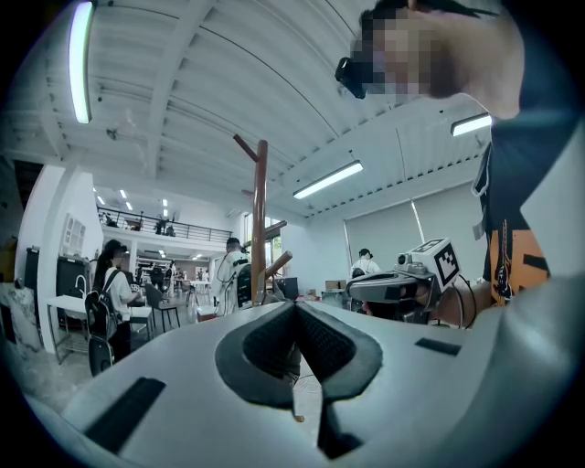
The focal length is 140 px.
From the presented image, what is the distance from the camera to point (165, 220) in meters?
4.769

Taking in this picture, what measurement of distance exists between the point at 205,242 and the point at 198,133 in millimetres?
4806

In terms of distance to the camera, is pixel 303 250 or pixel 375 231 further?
pixel 303 250

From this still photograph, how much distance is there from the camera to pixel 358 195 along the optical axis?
3.052 m

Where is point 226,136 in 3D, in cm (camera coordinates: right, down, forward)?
(-82.3, -120.1, 140.1)

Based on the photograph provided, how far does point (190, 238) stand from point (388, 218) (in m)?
6.687

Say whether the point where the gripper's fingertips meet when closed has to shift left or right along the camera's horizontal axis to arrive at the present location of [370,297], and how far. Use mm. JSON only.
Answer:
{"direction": "right", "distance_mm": 105}

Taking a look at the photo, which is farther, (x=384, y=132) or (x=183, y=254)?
(x=183, y=254)

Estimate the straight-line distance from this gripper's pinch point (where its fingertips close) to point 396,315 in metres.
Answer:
0.191

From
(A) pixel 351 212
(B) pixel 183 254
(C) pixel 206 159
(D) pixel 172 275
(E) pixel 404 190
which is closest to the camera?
(C) pixel 206 159

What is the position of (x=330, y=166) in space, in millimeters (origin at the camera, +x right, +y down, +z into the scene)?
(616, -1095, 2088)

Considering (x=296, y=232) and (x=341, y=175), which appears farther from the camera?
(x=296, y=232)

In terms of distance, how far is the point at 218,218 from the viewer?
536.7 cm

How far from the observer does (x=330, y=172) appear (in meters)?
2.224

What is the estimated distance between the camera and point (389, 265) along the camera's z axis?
9.136ft

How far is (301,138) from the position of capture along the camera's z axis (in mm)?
1562

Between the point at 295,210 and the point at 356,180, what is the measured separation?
1.794 m

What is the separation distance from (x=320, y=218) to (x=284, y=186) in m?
1.919

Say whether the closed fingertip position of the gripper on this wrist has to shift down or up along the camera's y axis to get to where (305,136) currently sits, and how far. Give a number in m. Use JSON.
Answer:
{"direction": "up", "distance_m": 1.285}

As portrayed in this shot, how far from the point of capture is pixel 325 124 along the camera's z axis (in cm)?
136.7

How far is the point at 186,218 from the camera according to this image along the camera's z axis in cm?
467.5

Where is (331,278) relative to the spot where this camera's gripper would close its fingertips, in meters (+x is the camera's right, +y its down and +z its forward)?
(1.042, 1.173, 3.469)

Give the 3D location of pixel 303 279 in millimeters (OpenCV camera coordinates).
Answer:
(342, 1416, 4115)

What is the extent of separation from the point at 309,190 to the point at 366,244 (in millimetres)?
2121

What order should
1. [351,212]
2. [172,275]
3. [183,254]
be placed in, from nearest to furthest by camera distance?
[351,212]
[172,275]
[183,254]

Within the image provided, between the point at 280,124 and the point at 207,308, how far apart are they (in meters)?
2.690

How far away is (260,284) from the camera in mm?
270
